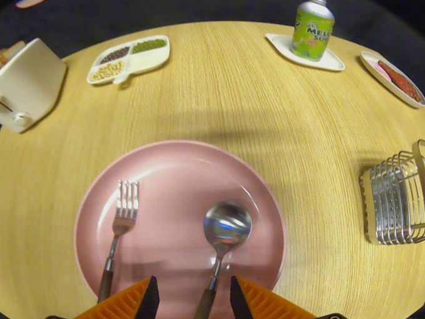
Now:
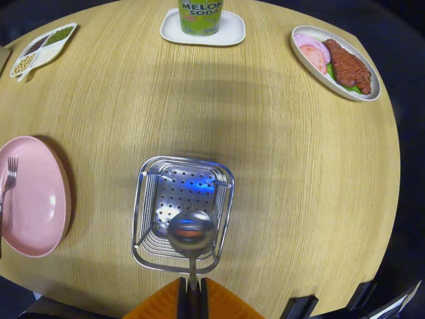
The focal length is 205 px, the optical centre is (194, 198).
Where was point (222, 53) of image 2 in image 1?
[338, 77]
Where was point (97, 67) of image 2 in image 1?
[237, 78]
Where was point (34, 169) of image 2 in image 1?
[186, 194]
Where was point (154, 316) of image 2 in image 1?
on the gripper
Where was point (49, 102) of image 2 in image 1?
[181, 110]
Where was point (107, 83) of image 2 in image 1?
[262, 94]
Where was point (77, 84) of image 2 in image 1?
[219, 93]
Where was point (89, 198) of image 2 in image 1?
[293, 224]
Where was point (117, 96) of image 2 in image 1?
[283, 107]
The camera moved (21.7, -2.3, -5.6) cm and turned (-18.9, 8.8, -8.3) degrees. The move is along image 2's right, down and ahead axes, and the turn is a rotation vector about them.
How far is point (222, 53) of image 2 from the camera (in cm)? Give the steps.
Match in image 1: (338, 77)
Lens distortion: too large to triangulate
Depth by eye ≈ 23.2 cm
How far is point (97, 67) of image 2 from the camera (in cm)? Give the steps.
Match in image 1: (237, 78)
Lens distortion: too large to triangulate
Depth by eye ≈ 23.4 cm
